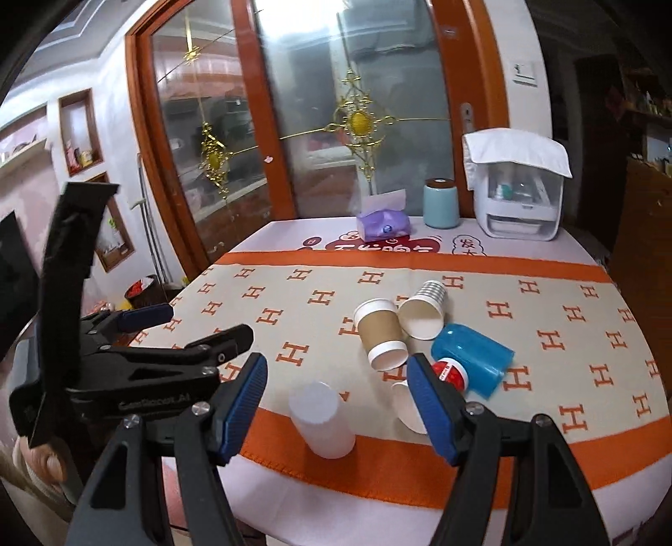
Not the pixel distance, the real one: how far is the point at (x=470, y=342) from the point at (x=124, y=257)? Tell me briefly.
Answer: The distance from the point at (x=470, y=342) to the point at (x=124, y=257) is 188.6 cm.
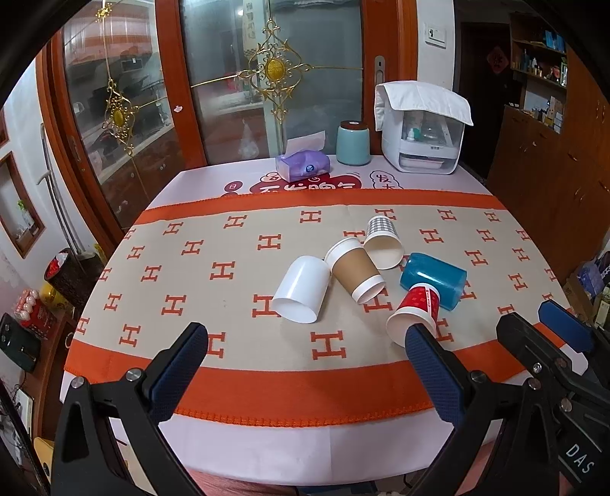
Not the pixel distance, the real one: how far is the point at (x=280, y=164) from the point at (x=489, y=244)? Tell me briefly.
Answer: The distance from the point at (x=280, y=164) to the point at (x=489, y=244) is 59.5 cm.
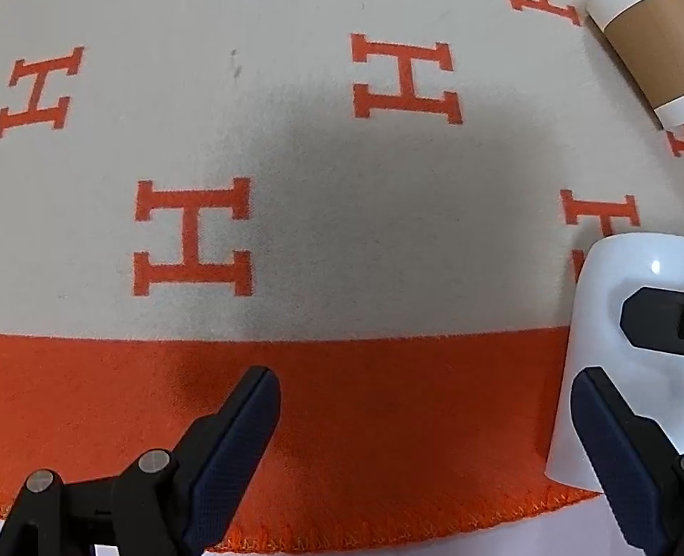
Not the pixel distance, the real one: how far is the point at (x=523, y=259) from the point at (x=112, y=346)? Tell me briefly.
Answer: The distance from the point at (x=523, y=259) to the point at (x=112, y=346) is 16.1 cm.
